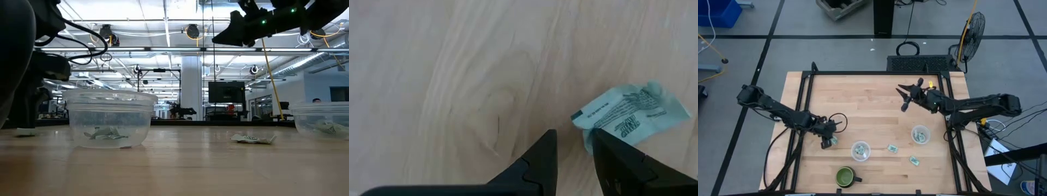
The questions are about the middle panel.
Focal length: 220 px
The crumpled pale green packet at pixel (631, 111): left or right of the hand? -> right
